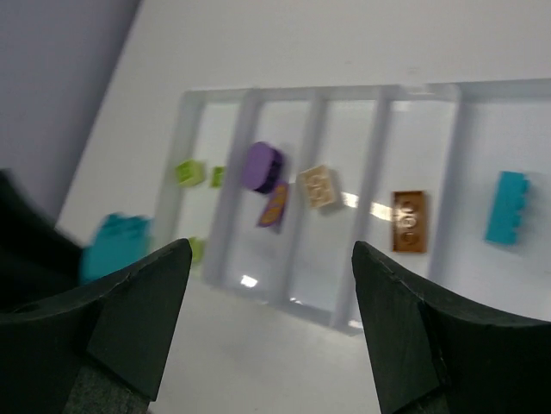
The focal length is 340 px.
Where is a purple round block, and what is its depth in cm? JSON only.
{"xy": [264, 159], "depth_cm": 41.9}
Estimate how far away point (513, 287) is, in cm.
30.1
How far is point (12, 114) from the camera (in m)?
0.606
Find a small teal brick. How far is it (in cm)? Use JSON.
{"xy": [504, 222], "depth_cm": 28.8}
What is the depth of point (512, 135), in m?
0.320
